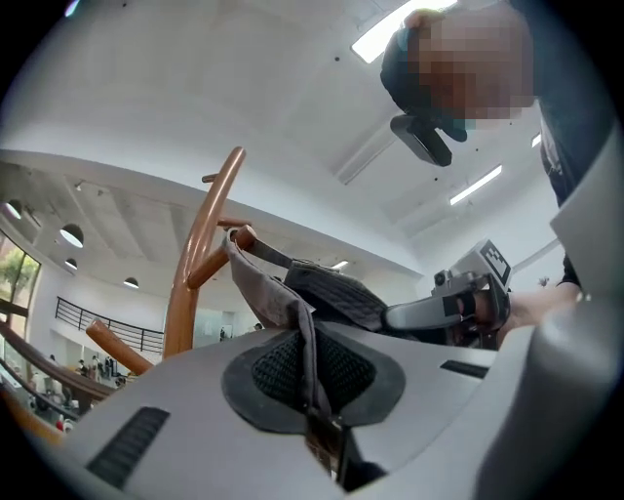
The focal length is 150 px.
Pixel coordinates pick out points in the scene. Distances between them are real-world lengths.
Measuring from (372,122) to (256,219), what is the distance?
6.921 ft

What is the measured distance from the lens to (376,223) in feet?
7.989

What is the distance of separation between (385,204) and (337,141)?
66.77 inches

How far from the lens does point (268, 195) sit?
1.196 meters

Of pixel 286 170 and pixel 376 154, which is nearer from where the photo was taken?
pixel 286 170

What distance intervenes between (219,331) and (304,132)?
7796 mm

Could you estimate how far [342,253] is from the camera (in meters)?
1.741

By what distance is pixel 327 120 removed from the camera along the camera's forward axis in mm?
1627

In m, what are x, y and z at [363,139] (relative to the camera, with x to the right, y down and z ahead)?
(0.794, -1.679, 1.834)

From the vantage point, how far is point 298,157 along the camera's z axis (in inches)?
74.05

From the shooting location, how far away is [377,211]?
9.104ft

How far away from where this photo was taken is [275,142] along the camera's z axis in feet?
5.697

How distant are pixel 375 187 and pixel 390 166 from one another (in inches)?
19.06

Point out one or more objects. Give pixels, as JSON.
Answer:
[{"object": "cap", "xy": [322, 294]}, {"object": "brown wooden coat stand", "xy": [200, 265]}]

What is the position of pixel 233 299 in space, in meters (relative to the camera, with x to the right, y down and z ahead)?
(-3.458, 2.190, 6.019)

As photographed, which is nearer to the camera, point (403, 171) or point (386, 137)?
point (386, 137)

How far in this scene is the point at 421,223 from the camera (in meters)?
3.184

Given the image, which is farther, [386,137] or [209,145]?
[386,137]
